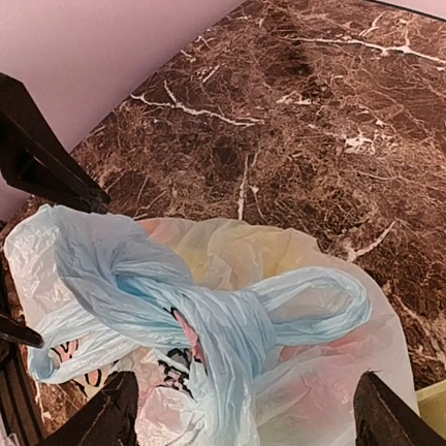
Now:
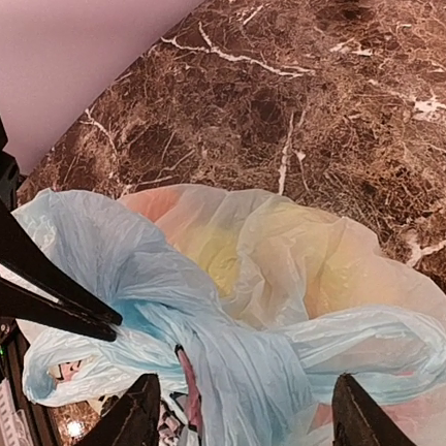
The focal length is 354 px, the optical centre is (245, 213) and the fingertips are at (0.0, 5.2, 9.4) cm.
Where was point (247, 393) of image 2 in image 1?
[231, 334]
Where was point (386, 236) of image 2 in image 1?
[327, 245]
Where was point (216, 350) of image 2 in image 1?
[204, 305]
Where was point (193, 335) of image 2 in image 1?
[183, 297]
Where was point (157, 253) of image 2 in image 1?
[143, 242]
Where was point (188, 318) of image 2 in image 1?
[175, 287]
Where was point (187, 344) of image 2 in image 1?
[180, 304]
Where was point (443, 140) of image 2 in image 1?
[369, 167]
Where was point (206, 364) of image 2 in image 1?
[199, 316]
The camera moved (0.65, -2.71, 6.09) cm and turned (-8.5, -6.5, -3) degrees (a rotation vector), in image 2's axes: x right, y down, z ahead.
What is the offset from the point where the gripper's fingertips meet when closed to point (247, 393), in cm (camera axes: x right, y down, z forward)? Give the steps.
Match in image 1: (231, 334)
Lens distortion: too large to triangulate
Depth by eye ≈ 10.2 cm
Right of the camera ≈ 0.1 cm
Down from the camera ≈ 5.7 cm
From the fingertips = (right, down, depth) - fingertips = (0.1, 5.7, 10.2) - (0.0, 5.2, 9.4) = (0.1, 0.5, 0.8) cm
Between the fingers? maybe
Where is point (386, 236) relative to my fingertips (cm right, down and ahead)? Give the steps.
Match in image 1: (327, 245)
Lens distortion: small
Corrected for the turn = (327, 245) rotated by (8.5, 6.5, 3) degrees = (370, 198)
Shift in y = 198 - 236 = -38 px
Pixels from centre = 198 - 213 = -15 px
Depth = (focal length * move down - pixels from centre * move ahead) / shift = (354 * (-2.71) - (-15) * 6.09) / (-38) = (-959.34 - (-91.35)) / (-38) = -867.99 / (-38) = 22.8 cm
Right of the camera ≈ 9.6 cm
Down from the camera ≈ 1.6 cm
From the fingertips = (right, down, depth) - fingertips = (9.6, 1.6, 22.8) - (0.0, 5.2, 9.4) = (9.6, -3.6, 13.4) cm
Between the fingers? no
